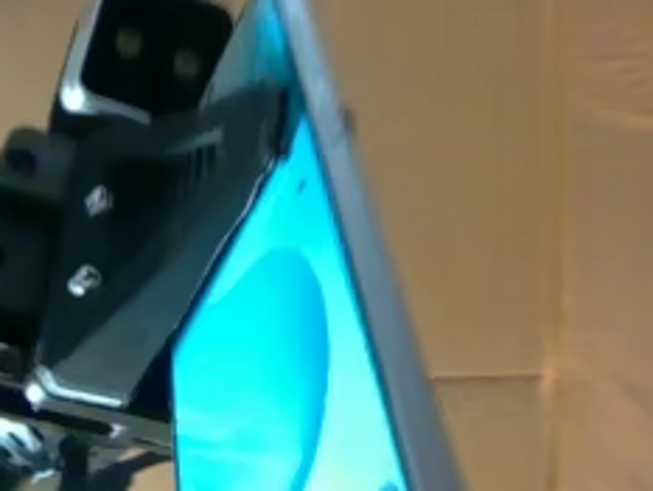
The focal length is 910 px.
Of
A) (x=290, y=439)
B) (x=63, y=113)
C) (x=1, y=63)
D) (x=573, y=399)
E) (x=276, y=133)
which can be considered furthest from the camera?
(x=573, y=399)

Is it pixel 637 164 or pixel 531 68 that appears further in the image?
pixel 531 68

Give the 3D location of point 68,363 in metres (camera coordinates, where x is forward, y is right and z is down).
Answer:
(0.183, -0.053, 0.024)

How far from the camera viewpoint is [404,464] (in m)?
0.109

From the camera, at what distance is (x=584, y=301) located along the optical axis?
77.4 centimetres

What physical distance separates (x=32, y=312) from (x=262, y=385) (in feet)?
0.276

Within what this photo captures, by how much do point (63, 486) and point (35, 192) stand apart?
95mm

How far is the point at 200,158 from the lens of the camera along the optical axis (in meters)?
0.177

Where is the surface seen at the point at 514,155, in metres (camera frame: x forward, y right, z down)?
(0.821, 0.161, -0.080)

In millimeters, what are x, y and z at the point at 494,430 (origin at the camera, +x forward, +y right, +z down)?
(887, 150, 168)

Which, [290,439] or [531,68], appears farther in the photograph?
[531,68]

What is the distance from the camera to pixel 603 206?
0.711 m

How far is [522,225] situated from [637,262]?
0.627 ft

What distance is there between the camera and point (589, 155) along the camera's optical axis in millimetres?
730

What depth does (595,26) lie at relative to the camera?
69.4 cm

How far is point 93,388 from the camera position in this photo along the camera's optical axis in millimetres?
186

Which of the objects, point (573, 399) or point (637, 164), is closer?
point (637, 164)

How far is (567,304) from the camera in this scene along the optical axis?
0.817 m

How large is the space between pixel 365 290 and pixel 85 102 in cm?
14.0

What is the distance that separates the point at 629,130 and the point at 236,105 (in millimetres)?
528

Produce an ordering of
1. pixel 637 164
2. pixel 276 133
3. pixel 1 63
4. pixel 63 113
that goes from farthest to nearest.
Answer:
pixel 1 63 > pixel 637 164 > pixel 63 113 > pixel 276 133

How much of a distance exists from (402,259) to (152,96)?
607mm

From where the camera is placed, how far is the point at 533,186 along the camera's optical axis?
0.829 metres
